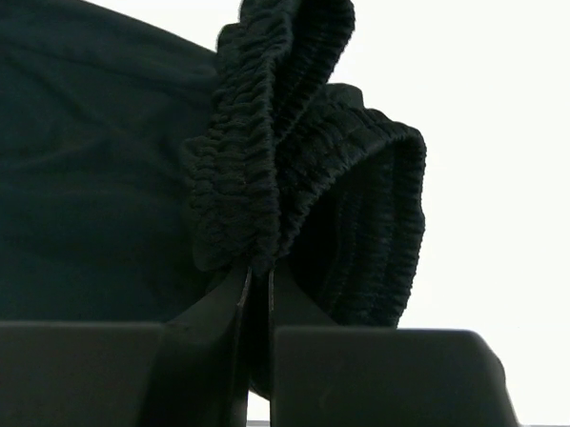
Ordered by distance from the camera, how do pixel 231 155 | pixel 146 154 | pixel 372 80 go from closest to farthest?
pixel 231 155 → pixel 146 154 → pixel 372 80

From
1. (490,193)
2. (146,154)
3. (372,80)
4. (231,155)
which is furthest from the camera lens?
(490,193)

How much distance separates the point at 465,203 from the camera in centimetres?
37.4

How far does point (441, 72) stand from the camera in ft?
1.109

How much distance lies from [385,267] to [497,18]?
1.031 feet

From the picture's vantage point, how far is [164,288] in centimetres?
27.4

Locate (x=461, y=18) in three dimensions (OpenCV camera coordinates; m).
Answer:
(0.157, -0.173, 0.333)

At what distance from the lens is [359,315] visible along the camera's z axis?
15.2cm

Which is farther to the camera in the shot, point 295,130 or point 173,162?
point 173,162

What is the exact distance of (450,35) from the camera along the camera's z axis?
0.333 metres

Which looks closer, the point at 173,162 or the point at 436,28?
the point at 173,162

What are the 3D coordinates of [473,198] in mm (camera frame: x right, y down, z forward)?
(189, -15, 375)

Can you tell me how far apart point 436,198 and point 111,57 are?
0.302 metres

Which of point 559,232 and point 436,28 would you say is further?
point 559,232

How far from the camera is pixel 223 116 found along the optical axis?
0.434 ft

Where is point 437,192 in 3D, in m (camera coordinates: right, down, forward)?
(0.148, -0.021, 0.363)

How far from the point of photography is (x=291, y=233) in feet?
0.389

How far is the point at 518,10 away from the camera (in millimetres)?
346

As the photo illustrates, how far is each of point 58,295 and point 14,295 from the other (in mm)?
30

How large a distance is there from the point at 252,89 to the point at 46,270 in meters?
0.228

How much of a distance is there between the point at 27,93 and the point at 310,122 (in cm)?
22.0

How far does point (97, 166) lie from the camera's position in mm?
258
